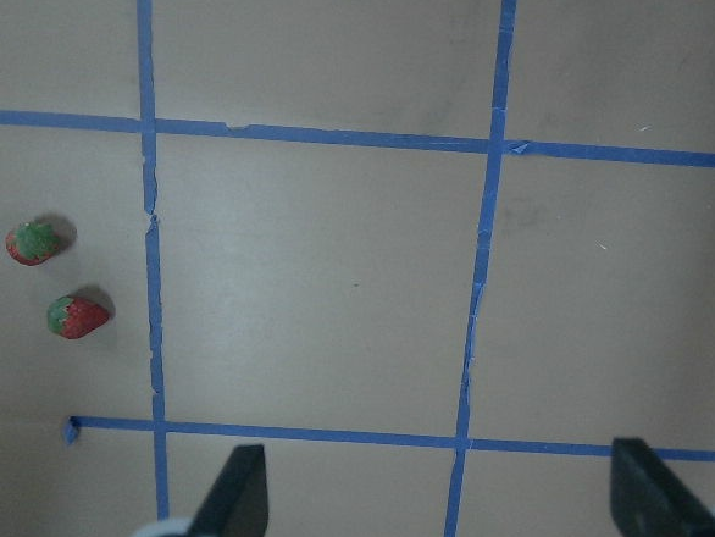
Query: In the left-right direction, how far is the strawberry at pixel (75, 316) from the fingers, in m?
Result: 0.239 metres to the left.
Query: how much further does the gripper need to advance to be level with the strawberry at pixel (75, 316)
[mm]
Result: 236 millimetres in the pointing direction.
